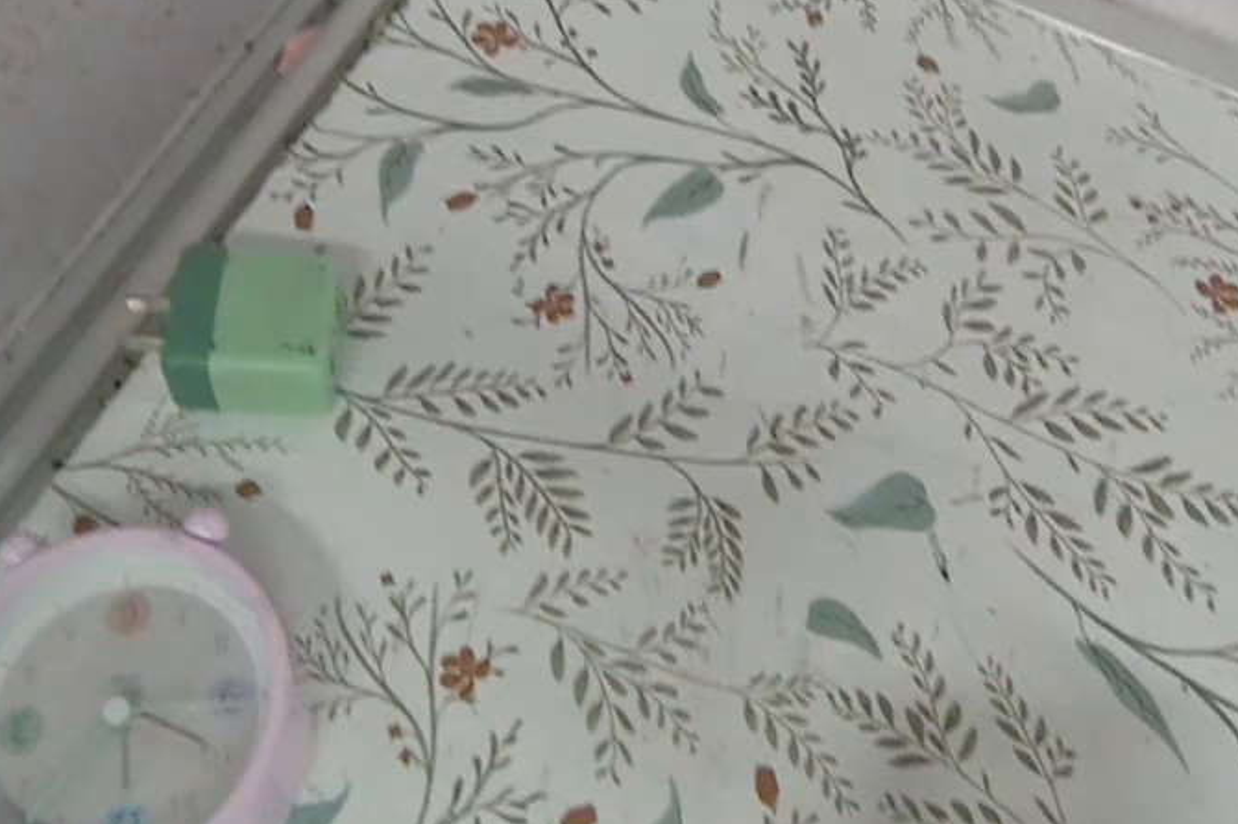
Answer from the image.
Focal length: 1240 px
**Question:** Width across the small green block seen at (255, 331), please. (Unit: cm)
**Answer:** 4.7 centimetres

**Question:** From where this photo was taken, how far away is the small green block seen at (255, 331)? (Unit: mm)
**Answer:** 346 millimetres

